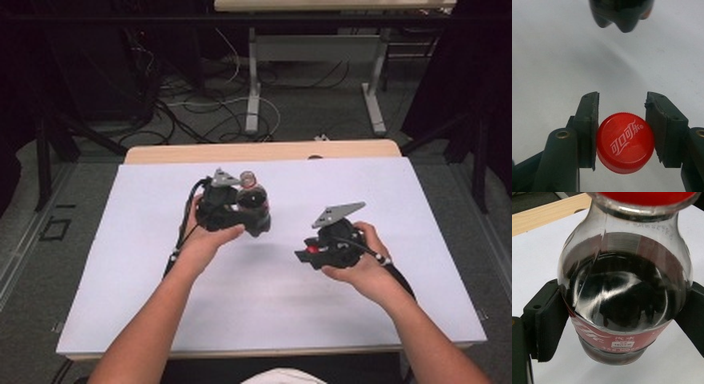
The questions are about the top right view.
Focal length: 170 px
Measure the width of the cap at (625, 147) from the image. A rough figure will do.
Answer: I'd say 26 mm.
At what distance from the camera does the cap at (625, 147) appear? A rough figure will do.
Answer: Approximately 76 mm.
